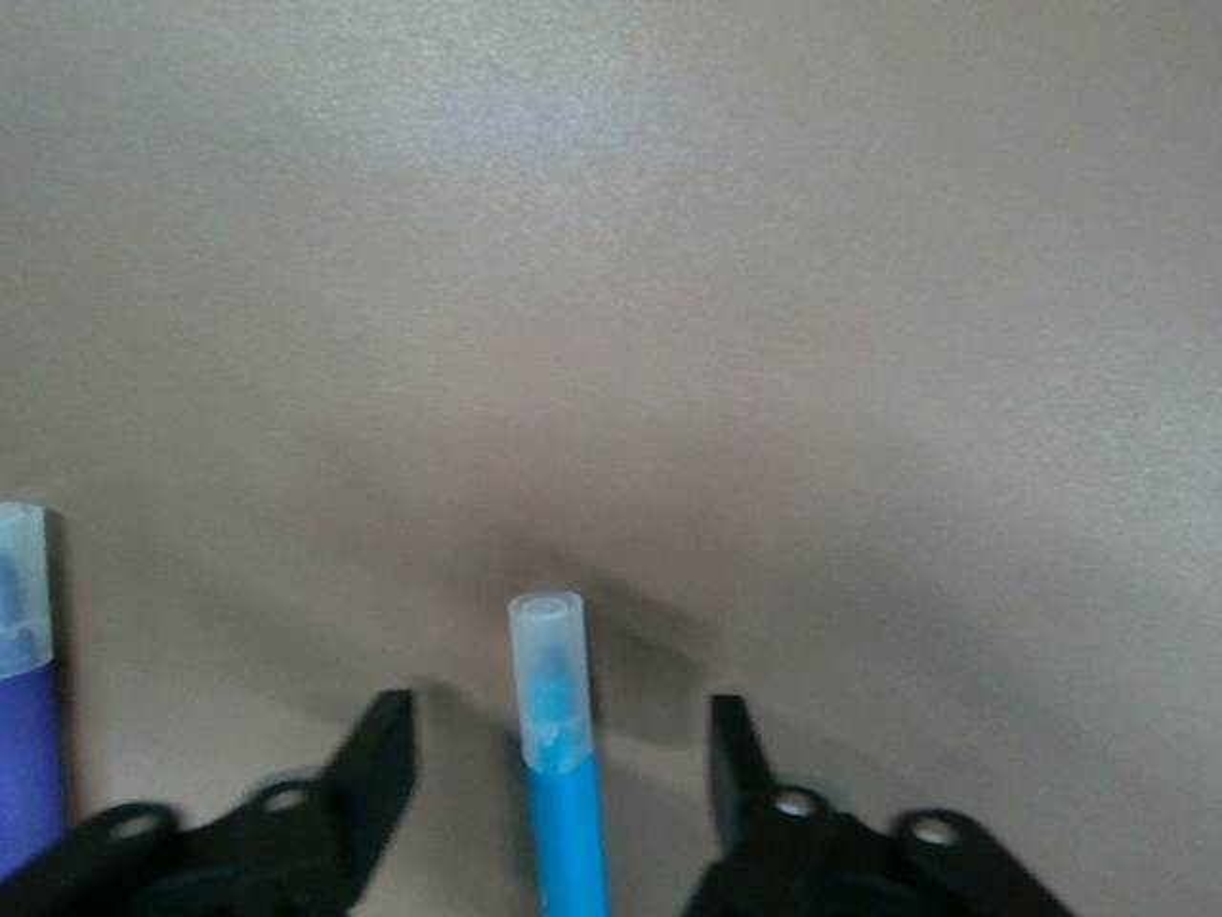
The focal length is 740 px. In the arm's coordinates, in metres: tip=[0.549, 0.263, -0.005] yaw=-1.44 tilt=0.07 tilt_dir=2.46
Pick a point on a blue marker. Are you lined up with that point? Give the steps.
Blue marker: at (545, 619)
Spot straight below the gripper: (566, 730)
Error right in the image ≈ -0.002 m
Error up in the image ≈ 0.028 m
Image right, in the arm's axes = (cos(yaw), sin(yaw)) = (cos(-1.44), sin(-1.44)) = (0.130, -0.991)
Image up, in the arm's axes = (-sin(yaw), cos(yaw)) = (0.991, 0.130)
Move = error right · image right + error up · image up = -0.002 · (0.130, -0.991) + 0.028 · (0.991, 0.130) = (0.027, 0.006) m
New position = tip + move = (0.549, 0.263) + (0.027, 0.006) = (0.576, 0.269) m
Length of the move = √(0.027² + 0.006²) = 0.028 m
Lined up (within 0.02 m)? 0.028 ≥ 0.02, so no
